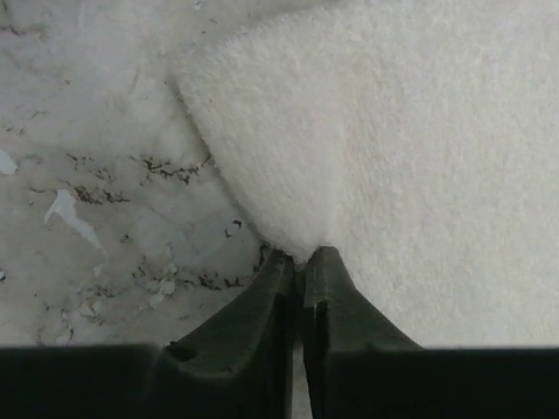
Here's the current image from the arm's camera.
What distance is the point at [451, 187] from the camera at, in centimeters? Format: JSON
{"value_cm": 15}
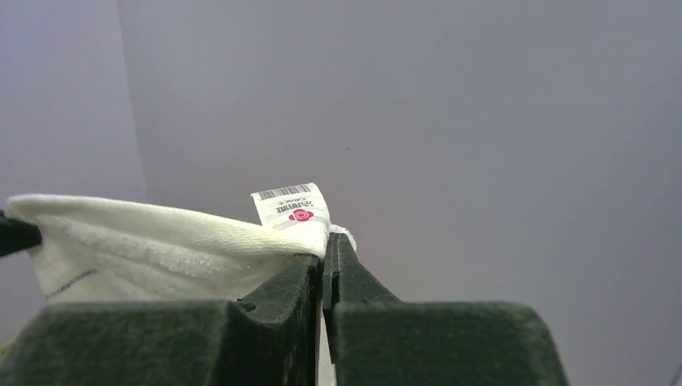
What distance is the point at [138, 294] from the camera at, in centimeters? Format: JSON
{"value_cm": 21}
